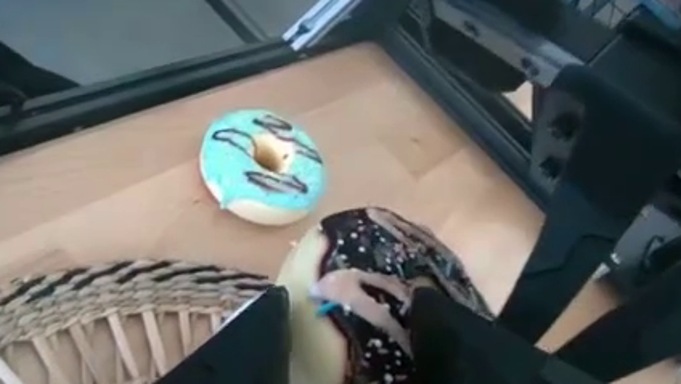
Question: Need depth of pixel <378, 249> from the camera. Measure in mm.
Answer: 119 millimeters or so.

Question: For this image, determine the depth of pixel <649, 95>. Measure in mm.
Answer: It's 120 millimeters away.

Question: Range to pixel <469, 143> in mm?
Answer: I'd say 511 millimeters.

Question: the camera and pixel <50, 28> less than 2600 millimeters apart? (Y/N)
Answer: Y

